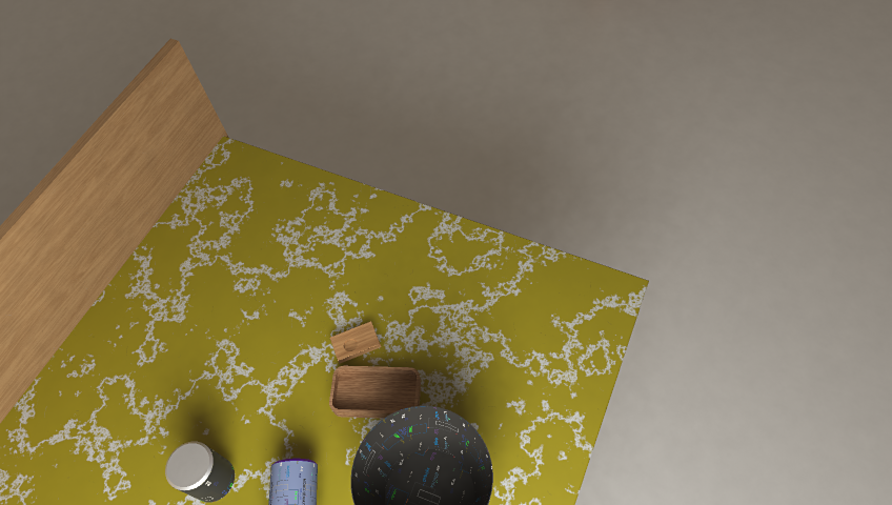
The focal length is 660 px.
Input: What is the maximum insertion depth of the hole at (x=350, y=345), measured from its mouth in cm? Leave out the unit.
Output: 0.6
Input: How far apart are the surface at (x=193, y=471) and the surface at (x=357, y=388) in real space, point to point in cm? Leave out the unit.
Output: 29.6
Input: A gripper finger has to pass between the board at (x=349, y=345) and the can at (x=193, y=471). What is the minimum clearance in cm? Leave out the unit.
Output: 24.5
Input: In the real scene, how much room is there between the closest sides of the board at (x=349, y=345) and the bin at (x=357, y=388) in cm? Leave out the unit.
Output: 1.8
